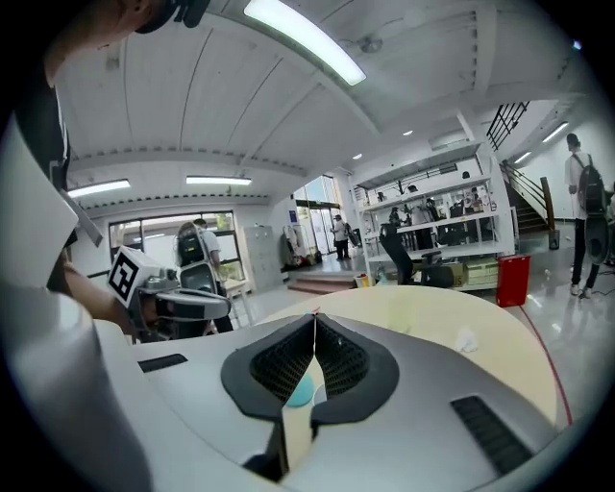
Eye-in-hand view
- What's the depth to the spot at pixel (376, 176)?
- Approx. 187.4 centimetres.
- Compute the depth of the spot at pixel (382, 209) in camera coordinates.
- Approx. 237.1 centimetres.
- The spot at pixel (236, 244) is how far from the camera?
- Approx. 414.3 centimetres.
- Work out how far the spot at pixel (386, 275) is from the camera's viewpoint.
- Approx. 224.8 centimetres.
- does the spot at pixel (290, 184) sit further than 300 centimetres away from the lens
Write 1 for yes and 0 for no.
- 1
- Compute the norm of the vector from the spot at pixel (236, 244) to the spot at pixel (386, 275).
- Approx. 407.2 centimetres.
